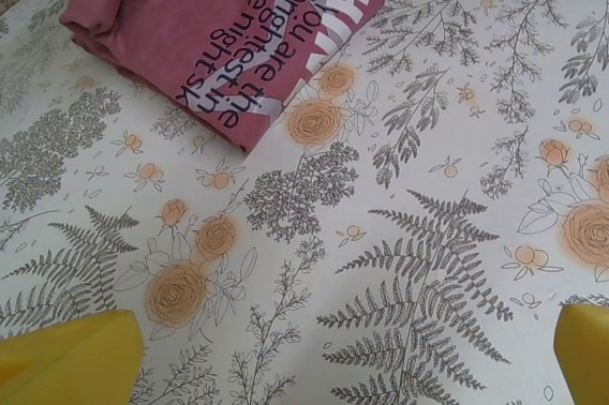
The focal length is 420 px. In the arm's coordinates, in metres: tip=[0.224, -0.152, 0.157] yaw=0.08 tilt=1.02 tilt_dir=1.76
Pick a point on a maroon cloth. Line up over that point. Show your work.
Maroon cloth: at (226, 18)
Where the gripper would land: (394, 385)
Error right in the image: about -0.110 m
Error up in the image: about 0.258 m
Image right, in the arm's axes = (cos(yaw), sin(yaw)) = (cos(0.08), sin(0.08)) = (0.997, 0.080)
Image up, in the arm's axes = (-sin(yaw), cos(yaw)) = (-0.080, 0.997)
Move = error right * image right + error up * image up = -0.110 * (0.997, 0.080) + 0.258 * (-0.080, 0.997) = (-0.130, 0.248) m
New position = tip + move = (0.224, -0.152) + (-0.130, 0.248) = (0.094, 0.096) m
Length of the move = sqrt((-0.130)^2 + 0.248^2) = 0.280 m
Lined up already (within 0.02 m)? 0.280 >= 0.02, so no
